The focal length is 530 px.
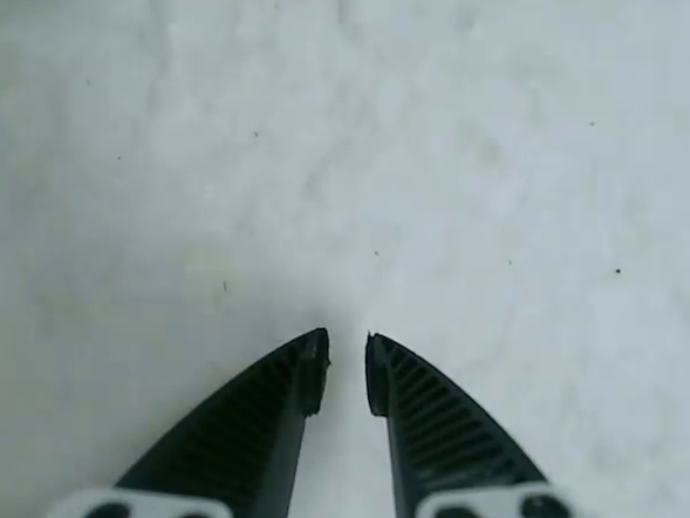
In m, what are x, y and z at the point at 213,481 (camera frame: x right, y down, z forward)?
(-0.021, 0.036, 0.087)

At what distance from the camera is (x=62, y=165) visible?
14.5cm

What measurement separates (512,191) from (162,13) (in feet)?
0.373

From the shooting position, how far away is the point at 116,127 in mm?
148

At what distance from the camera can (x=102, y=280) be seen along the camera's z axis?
0.478ft

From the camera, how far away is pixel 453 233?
0.525 ft

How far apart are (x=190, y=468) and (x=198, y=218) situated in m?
0.078

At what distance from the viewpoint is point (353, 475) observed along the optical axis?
152 millimetres

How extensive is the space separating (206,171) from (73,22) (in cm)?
5.3

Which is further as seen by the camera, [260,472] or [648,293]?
[648,293]

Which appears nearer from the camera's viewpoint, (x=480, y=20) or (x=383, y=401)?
(x=383, y=401)

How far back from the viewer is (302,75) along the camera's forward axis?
6.12 inches

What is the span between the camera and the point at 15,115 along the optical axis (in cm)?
14.4

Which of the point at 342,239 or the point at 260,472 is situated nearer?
the point at 260,472

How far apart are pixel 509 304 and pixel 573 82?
0.241ft

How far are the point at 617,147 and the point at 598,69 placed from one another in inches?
1.01

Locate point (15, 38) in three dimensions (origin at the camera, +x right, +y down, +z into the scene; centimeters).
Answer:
(-8.8, -5.9, 14.5)

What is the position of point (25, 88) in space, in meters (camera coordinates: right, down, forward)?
(-0.085, -0.045, 0.145)

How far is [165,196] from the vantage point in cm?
14.9

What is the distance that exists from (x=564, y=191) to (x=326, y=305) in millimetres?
83

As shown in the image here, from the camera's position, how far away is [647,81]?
0.170 metres
